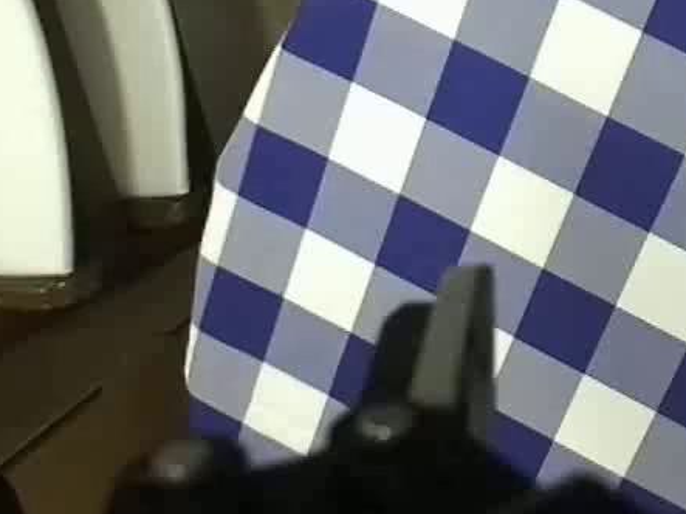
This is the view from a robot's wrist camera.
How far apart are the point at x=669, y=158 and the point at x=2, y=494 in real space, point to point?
About 29 inches

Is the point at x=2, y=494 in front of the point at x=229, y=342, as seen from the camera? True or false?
False

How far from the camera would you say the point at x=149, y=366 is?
About 48 inches

